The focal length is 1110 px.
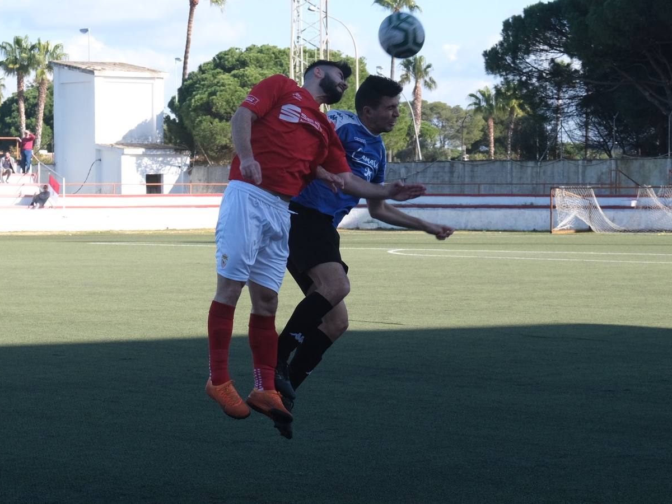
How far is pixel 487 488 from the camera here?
4524mm

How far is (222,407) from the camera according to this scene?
5706 millimetres

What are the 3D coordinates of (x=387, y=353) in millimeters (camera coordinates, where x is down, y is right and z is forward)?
(793, 400, 8641)

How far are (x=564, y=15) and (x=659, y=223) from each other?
60.0 ft

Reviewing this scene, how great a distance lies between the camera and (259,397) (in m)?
5.66

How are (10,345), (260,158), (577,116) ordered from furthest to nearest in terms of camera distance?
(577,116)
(10,345)
(260,158)

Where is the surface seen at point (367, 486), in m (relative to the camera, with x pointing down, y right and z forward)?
(0.97, 0.13, 4.57)

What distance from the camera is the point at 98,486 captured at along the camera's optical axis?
4.50 metres

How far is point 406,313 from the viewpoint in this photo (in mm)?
11634

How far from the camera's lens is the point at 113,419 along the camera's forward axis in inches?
231

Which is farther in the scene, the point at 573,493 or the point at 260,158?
the point at 260,158

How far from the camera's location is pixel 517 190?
49.7m

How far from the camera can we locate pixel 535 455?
5150 millimetres

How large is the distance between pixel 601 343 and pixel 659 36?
39.3 m

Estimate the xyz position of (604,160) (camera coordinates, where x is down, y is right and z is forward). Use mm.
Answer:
(-3792, 11122, 45858)

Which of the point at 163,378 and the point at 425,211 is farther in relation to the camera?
the point at 425,211

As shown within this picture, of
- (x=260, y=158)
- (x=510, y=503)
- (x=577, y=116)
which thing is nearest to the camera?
(x=510, y=503)

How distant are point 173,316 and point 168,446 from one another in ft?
20.2

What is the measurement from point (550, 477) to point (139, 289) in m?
10.5

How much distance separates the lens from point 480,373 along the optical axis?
762cm

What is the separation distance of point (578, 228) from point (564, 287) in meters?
21.4

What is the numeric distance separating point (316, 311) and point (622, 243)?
905 inches

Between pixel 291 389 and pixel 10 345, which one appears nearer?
pixel 291 389
